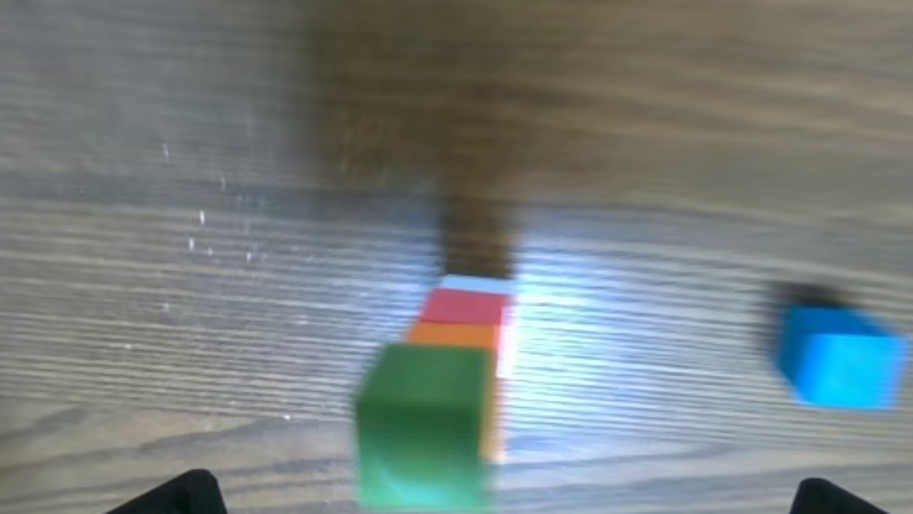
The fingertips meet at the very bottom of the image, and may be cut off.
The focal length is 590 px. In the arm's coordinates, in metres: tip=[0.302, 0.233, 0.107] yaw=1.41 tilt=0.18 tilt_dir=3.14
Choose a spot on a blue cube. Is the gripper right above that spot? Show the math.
Blue cube: pixel (842, 359)
Going straight down, the gripper lands at: (517, 312)
Error right in the picture ~ 0.104 m
Error up in the picture ~ -0.004 m
Picture right, in the arm's axes = (cos(yaw), sin(yaw)) = (cos(1.41), sin(1.41)) = (0.160, 0.987)
Picture up, in the arm's axes = (-sin(yaw), cos(yaw)) = (-0.987, 0.160)
Move = error right * picture right + error up * picture up = 0.104 * (0.160, 0.987) + (-0.004) * (-0.987, 0.160) = (0.021, 0.102) m
Target = tip + move = (0.302, 0.233) + (0.021, 0.102) = (0.323, 0.335) m
Distance to move = sqrt(0.021**2 + 0.102**2) = 0.104 m
Lined up (within 0.02 m)? 0.104 >= 0.02, so no
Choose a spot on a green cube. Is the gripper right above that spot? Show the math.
Green cube: pixel (425, 427)
Going straight down, the gripper lands at: (517, 312)
Error right in the picture ~ -0.016 m
Error up in the picture ~ 0.007 m (measured in the arm's xy plane; from this camera angle, the point appears below the landing spot)
Picture right, in the arm's axes = (cos(yaw), sin(yaw)) = (cos(1.41), sin(1.41)) = (0.160, 0.987)
Picture up, in the arm's axes = (-sin(yaw), cos(yaw)) = (-0.987, 0.160)
Move = error right * picture right + error up * picture up = -0.016 * (0.160, 0.987) + 0.007 * (-0.987, 0.160) = (-0.009, -0.015) m
Target = tip + move = (0.302, 0.233) + (-0.009, -0.015) = (0.293, 0.218) m
Distance to move = sqrt((-0.009)**2 + (-0.015)**2) = 0.017 m
Lined up (within 0.02 m)? 0.017 < 0.02, so yes
